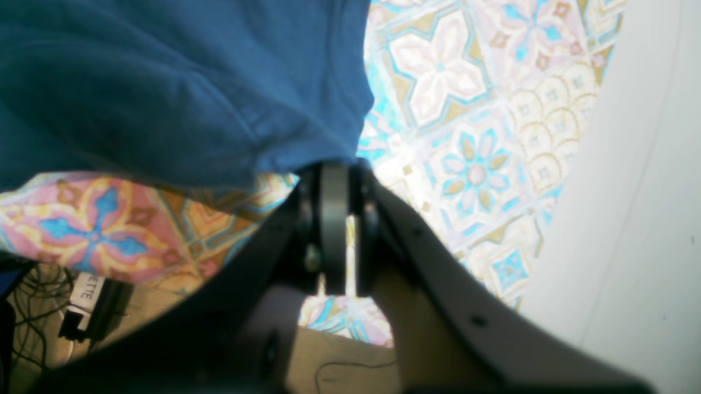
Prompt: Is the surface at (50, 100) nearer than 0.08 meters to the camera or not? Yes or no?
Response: no

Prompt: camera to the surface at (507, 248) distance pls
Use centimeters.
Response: About 28 centimeters from the camera.

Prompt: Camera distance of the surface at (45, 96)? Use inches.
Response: 6 inches, roughly.

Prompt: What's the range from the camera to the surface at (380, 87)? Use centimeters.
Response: It's 24 centimeters away.

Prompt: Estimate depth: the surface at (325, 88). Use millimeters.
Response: The camera is 202 millimeters from the surface at (325, 88).

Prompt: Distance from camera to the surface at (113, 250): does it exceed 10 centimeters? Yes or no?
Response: yes

